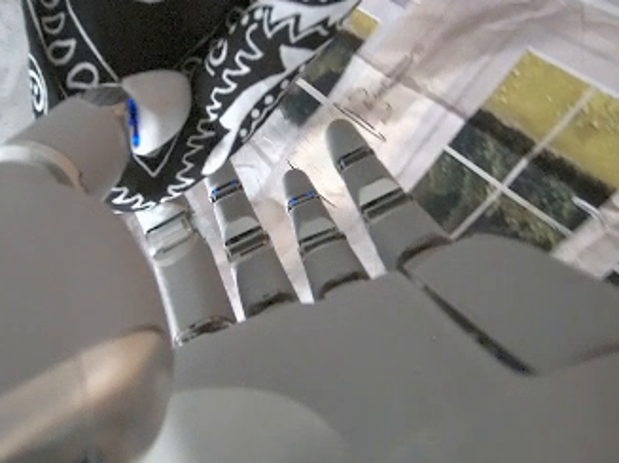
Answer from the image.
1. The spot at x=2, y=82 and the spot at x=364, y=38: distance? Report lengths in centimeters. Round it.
68 centimeters
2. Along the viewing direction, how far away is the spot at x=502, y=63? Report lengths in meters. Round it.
0.54 meters
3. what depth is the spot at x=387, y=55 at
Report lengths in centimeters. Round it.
61 centimeters
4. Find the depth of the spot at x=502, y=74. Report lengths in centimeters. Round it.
53 centimeters
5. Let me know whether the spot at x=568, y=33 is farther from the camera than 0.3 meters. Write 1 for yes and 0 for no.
1
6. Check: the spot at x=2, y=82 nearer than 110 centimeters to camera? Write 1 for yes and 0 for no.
1
